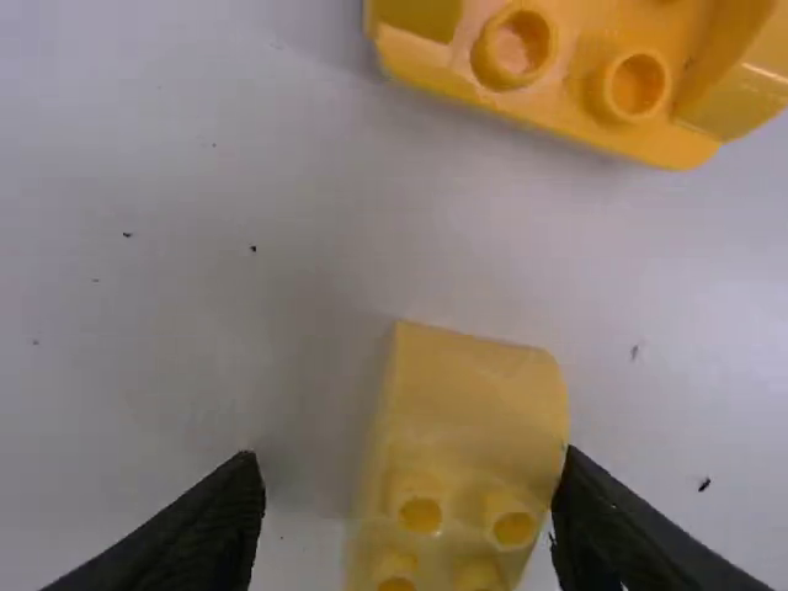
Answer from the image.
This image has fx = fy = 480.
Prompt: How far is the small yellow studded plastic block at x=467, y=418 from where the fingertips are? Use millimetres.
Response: Around 27 mm.

